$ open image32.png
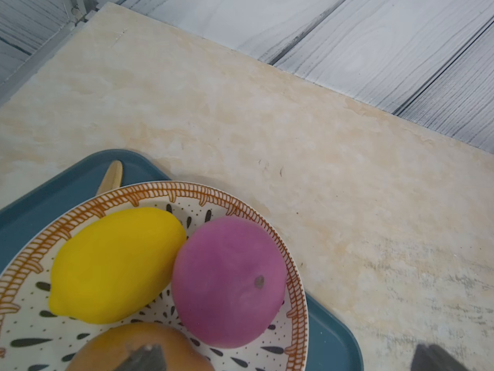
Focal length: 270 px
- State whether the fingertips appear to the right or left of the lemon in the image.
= right
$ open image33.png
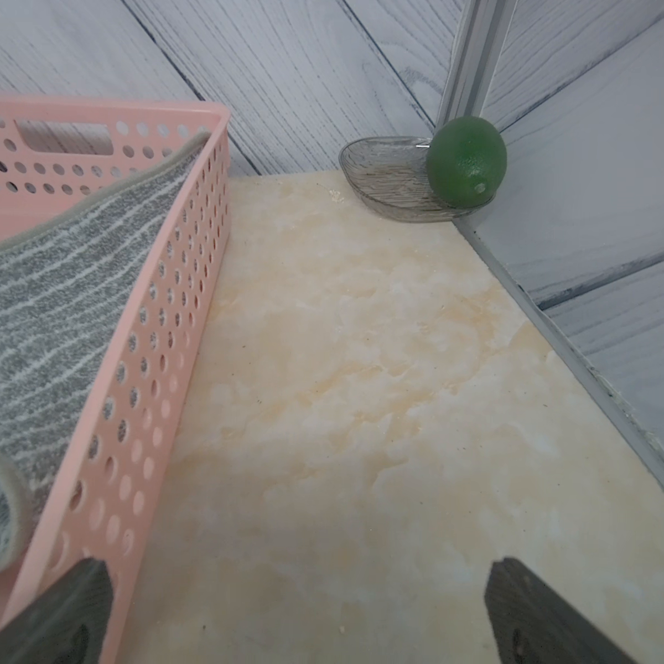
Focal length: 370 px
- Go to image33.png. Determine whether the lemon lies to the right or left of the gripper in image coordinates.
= right
